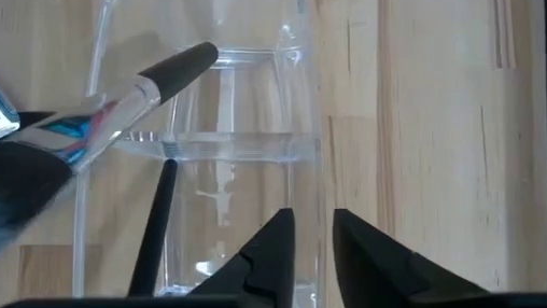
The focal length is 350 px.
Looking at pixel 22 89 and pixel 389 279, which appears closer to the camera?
pixel 389 279

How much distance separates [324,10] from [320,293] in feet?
0.485

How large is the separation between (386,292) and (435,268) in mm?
11

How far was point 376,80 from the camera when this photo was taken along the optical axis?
0.186m

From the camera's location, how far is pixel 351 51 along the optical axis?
0.612 feet

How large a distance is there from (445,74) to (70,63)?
197 millimetres

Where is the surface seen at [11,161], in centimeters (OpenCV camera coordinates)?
(-5.0, 0.1, 6.8)

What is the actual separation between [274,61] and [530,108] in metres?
0.143

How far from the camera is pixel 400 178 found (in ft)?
0.597

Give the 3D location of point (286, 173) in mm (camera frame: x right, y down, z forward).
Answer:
(7, 10, 180)

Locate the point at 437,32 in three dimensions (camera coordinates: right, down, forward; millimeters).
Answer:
(90, -66, 189)

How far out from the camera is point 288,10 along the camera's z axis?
0.187 m

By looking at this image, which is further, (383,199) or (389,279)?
(383,199)

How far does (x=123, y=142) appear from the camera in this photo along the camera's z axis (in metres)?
0.178

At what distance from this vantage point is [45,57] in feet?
0.592

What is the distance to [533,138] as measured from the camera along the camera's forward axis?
0.186m

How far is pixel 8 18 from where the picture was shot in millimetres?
181

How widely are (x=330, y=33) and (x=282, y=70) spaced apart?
0.033 m

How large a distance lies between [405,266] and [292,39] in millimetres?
145

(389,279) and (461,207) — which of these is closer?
(389,279)

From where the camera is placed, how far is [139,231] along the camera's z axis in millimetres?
175
